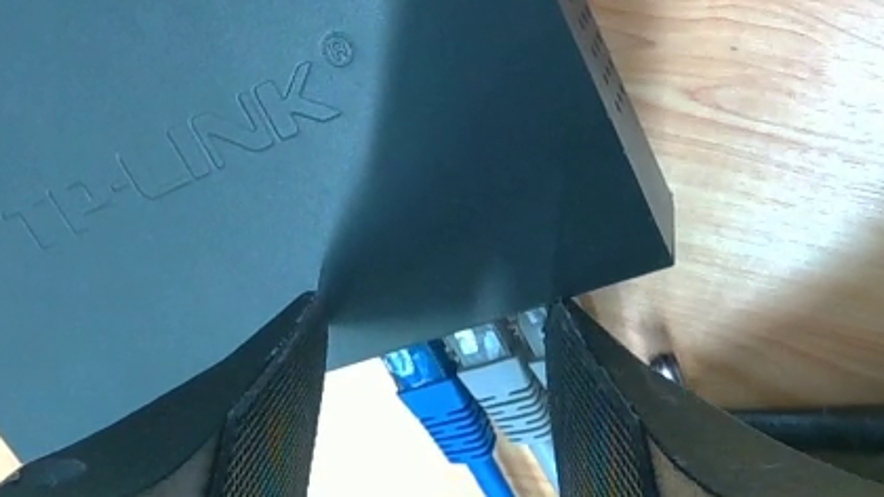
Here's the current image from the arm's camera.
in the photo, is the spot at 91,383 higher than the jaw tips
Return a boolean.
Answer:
False
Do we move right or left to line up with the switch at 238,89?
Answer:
left
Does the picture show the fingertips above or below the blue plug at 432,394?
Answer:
Above
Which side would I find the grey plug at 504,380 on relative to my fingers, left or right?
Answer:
right
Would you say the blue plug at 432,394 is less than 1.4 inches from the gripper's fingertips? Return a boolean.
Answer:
True
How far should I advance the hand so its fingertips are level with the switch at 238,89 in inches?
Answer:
0.8
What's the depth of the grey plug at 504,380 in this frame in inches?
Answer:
6.2
